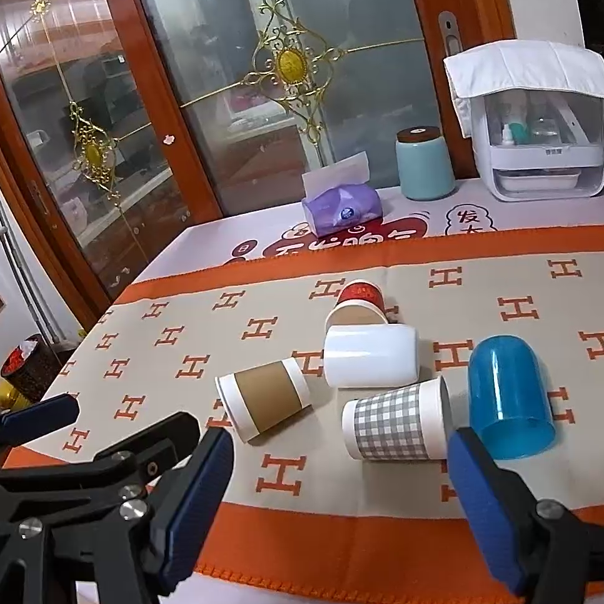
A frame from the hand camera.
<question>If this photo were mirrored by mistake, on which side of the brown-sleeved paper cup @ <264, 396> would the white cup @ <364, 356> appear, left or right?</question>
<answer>Left.</answer>
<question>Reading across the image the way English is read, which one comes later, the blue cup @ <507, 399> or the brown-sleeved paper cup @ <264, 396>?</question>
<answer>The blue cup.</answer>
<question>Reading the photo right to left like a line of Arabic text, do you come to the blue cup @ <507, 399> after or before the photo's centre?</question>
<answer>Before.</answer>
